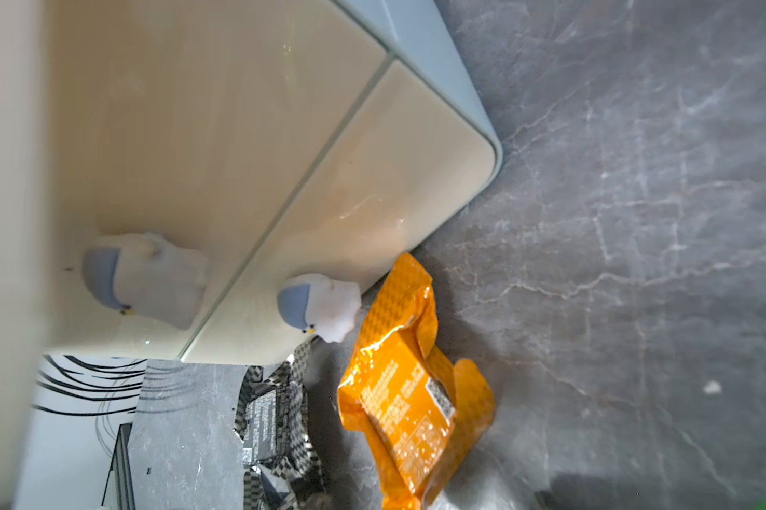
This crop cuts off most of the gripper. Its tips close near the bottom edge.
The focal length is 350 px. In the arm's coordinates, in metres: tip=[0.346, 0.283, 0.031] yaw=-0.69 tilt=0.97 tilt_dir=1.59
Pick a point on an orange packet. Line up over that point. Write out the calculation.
Orange packet: at (419, 402)
Spot straight below the gripper: (482, 487)
Offset right in the picture ≈ -0.011 m
Offset up in the picture ≈ 0.025 m
Picture right, in the arm's axes = (cos(yaw), sin(yaw)) = (cos(-0.69), sin(-0.69)) = (0.771, -0.637)
Picture up, in the arm's axes = (-sin(yaw), cos(yaw)) = (0.637, 0.771)
Move = offset right · picture right + offset up · picture up = -0.011 · (0.771, -0.637) + 0.025 · (0.637, 0.771) = (0.007, 0.026) m
Goal = tip + move = (0.346, 0.283) + (0.007, 0.026) = (0.353, 0.309) m
Distance to move = √(0.007² + 0.026²) = 0.027 m
Already lined up (within 0.02 m)? 0.027 ≥ 0.02, so no
